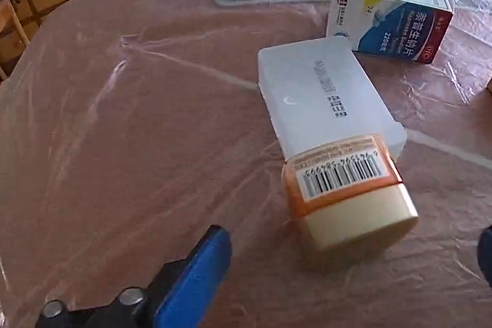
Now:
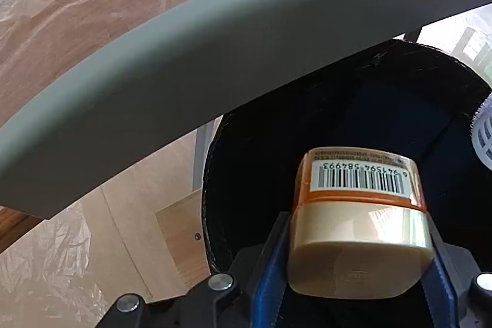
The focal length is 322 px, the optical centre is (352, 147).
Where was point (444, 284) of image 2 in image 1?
on the gripper
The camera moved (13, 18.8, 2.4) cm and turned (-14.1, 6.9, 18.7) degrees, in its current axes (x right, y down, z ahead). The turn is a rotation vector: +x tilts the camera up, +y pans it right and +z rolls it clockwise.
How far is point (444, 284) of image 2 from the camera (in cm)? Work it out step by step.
In image 1: it moves with the camera, so can't triangulate
Depth by eye ≈ 7.5 cm
